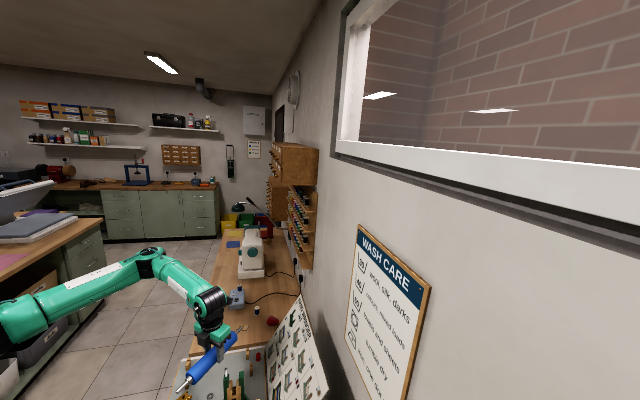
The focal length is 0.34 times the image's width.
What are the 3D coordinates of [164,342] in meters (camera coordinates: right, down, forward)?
(-1.340, 1.228, 2.015)

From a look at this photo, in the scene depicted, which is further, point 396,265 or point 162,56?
point 162,56

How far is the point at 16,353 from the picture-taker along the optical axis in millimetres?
1564

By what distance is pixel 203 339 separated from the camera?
0.703 meters

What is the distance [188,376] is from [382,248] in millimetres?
688

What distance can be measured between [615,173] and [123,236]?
4.658m

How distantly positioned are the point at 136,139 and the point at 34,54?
1.340m

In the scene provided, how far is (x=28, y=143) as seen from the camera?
315.8 centimetres

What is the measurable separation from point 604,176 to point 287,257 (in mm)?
1981

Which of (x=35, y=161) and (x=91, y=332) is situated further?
(x=35, y=161)

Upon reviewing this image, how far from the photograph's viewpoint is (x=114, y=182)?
354.3cm

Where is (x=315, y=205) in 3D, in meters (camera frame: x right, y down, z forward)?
(-0.023, 0.029, 1.217)

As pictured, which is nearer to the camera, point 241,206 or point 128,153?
point 241,206

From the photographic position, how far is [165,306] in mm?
2416

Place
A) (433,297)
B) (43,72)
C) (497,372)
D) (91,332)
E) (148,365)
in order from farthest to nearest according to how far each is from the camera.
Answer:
(43,72) > (91,332) > (148,365) > (433,297) > (497,372)

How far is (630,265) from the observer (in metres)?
0.206

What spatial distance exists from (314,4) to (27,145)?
4721 millimetres

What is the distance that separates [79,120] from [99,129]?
0.925ft

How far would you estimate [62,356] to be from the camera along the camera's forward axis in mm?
1833

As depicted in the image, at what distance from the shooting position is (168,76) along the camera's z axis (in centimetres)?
311.3

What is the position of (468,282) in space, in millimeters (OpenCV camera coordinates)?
(229, 127, 361)

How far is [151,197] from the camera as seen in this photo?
11.411ft

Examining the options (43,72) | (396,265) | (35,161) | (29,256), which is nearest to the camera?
(396,265)
